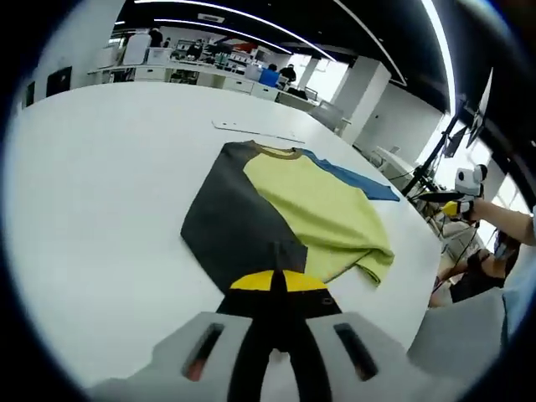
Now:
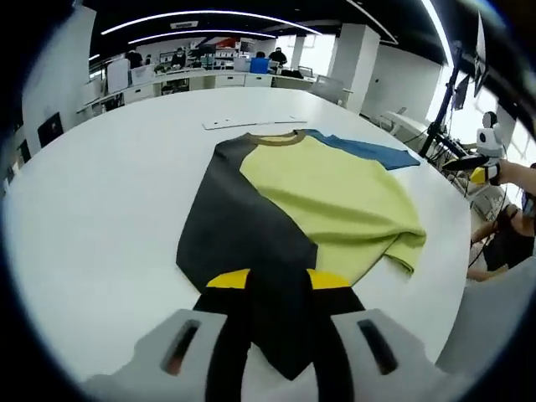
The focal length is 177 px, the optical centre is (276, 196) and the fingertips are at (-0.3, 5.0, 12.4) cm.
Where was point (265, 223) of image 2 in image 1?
[263, 218]
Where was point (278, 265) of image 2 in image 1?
[269, 257]
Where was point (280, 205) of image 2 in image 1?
[275, 206]
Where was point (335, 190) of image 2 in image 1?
[321, 205]
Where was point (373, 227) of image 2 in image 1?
[349, 239]
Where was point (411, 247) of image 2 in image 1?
[380, 263]
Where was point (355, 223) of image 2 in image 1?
[335, 233]
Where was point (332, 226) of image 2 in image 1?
[316, 231]
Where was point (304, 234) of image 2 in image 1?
[293, 233]
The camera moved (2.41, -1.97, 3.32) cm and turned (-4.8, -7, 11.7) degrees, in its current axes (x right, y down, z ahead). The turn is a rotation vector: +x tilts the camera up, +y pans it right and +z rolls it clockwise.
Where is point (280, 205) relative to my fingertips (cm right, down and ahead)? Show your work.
Same point in image 1: (275, 206)
Lens distortion: small
Without the rotation = (275, 206) rotated by (4.8, 7, -11.7) degrees = (297, 189)
Shift in x = 297 - 280 = 17 px
Pixels from centre = 297 - 276 = 21 px
Depth = (focal length * move right - pixels from centre * move ahead) / shift = (177 * 2.41 - 21 * 3.32) / 17 = (426.57 - 69.72) / 17 = 356.85 / 17 = 21.0 cm
Right of the camera = (x - centre x) * depth / focal length = (280 - 276) * 21.0 / 177 = 0.5 cm
Down from the camera = (y - centre y) * depth / focal length = (205 - 196) * 21.0 / 177 = 1.1 cm
From the fingertips = (right, down, depth) - fingertips = (0.5, 1.1, 21.0) - (-0.3, 5.0, 12.4) = (0.8, -3.9, 8.6) cm
Between the fingers? no
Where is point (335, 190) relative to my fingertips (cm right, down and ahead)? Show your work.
Same point in image 1: (321, 205)
Lens distortion: small
Without the rotation = (321, 205) rotated by (4.8, 7, -11.7) degrees = (344, 178)
Shift in y = 178 - 190 = -12 px
Pixels from centre = 178 - 196 = -18 px
Depth = (focal length * move down - pixels from centre * move ahead) / shift = (177 * (-1.97) - (-18) * 3.32) / (-12) = (-348.69 - (-59.76)) / (-12) = -288.93 / (-12) = 24.1 cm
Right of the camera ~ 8.3 cm
Down from the camera ~ -0.8 cm
From the fingertips = (right, down, depth) - fingertips = (8.3, -0.8, 24.1) - (-0.3, 5.0, 12.4) = (8.6, -5.8, 11.7) cm
Between the fingers? no
